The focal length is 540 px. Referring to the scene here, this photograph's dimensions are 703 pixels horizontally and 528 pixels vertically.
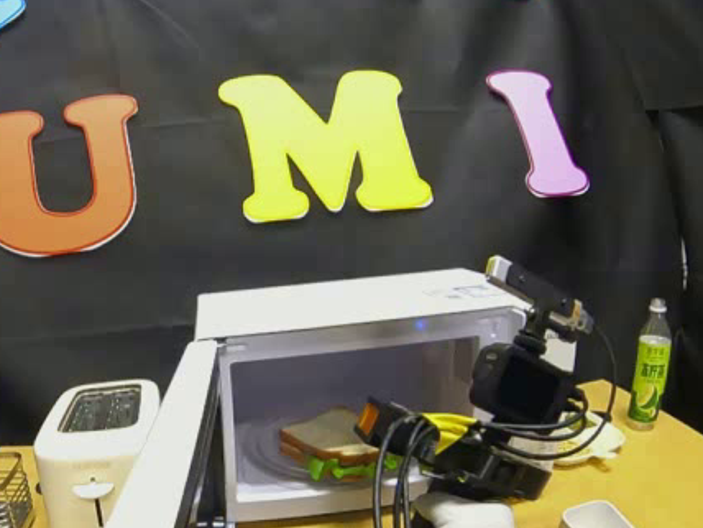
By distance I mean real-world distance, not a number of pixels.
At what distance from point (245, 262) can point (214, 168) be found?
7.02 inches

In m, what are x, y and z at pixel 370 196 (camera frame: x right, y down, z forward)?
(0.039, -0.129, 0.917)

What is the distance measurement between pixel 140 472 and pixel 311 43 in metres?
0.887

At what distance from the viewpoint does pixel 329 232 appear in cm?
89.1

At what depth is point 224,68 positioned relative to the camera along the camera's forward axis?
836 millimetres

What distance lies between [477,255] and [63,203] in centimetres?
72.6

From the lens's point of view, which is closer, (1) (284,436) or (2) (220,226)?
(1) (284,436)

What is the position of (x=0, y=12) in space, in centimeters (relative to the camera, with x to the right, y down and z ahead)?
(-52.4, -54.3, 68.7)

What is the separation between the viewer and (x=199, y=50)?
82.1 centimetres

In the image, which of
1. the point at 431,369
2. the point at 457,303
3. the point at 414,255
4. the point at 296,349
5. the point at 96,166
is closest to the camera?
the point at 296,349

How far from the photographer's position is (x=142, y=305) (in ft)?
2.495

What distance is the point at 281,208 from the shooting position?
86.2 centimetres

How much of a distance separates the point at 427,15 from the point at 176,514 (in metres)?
1.078

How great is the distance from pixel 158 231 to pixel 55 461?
0.498m

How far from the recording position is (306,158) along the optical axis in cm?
87.9

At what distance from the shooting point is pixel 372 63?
3.050 feet

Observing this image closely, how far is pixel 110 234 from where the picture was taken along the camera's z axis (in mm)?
750

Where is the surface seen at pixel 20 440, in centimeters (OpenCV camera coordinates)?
(-52.0, 32.8, 67.9)

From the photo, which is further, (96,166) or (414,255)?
(414,255)

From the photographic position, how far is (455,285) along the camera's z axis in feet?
2.130

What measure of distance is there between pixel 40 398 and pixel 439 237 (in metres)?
0.753

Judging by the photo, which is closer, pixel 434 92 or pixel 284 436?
pixel 284 436

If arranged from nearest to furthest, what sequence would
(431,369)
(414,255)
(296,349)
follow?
(296,349)
(431,369)
(414,255)
